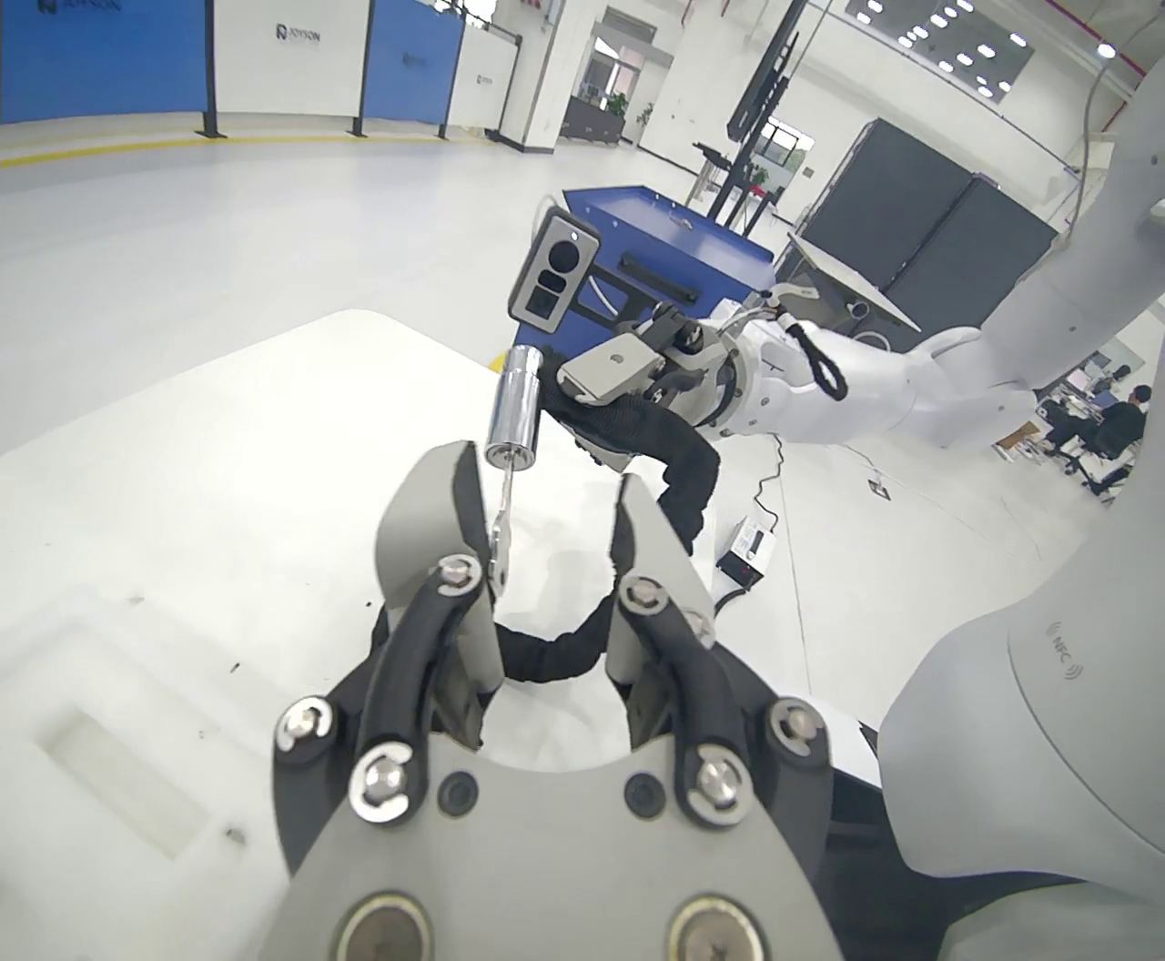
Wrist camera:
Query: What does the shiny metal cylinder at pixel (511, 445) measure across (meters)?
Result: It's about 0.016 metres across.
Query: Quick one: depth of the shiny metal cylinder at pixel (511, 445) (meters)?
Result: That's 0.145 metres.
